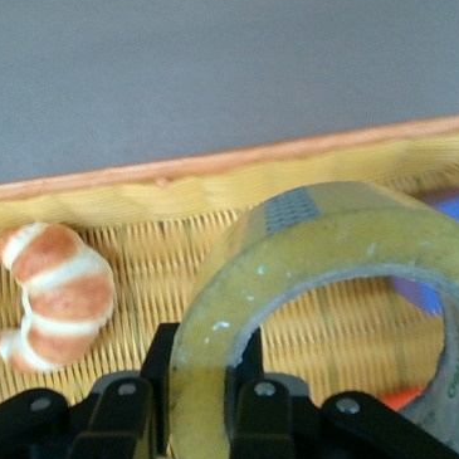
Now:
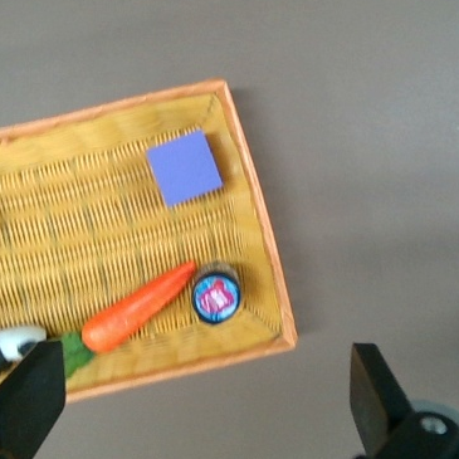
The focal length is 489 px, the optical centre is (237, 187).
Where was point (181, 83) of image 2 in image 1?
[422, 102]
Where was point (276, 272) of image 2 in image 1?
out of view
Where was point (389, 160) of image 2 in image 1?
out of view
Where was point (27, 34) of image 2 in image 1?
[189, 9]
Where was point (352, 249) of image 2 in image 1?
out of view
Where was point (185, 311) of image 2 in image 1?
hidden
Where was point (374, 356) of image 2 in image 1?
on the gripper
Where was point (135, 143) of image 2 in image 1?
hidden
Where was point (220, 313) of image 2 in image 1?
out of view
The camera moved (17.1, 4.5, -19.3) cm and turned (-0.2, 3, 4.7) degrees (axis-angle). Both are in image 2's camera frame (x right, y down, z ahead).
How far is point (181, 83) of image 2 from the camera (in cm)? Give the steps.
Same point in image 1: (422, 102)
Lens distortion: small
With the camera's turn undone = (422, 102) rotated by (0.2, -3, -4.7) degrees = (386, 88)
Disparity in x = 386 - 181 = 205 px
Pixels from centre = 386 - 237 = 149 px
Depth = (focal length * move right - pixels from centre * move ahead) / disparity = (489 * 17.1 - 149 * (-19.3)) / 205 = (8361.9 - (-2875.7)) / 205 = 11237.6 / 205 = 54.8 cm
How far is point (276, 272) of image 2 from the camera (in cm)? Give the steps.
Same point in image 1: out of view, so can't triangulate
Depth by eye: about 48.8 cm
